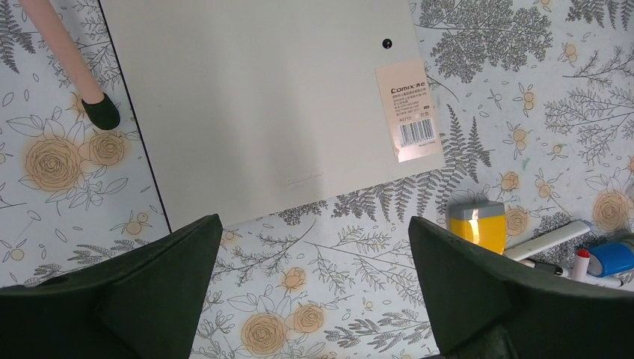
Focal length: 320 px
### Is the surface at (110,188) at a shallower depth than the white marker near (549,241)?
yes

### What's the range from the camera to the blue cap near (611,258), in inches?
11.5 in

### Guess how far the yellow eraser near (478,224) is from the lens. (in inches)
10.9 in

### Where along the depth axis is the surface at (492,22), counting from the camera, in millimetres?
289 mm

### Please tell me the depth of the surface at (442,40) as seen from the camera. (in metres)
0.284 m

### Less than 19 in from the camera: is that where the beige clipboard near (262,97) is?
yes

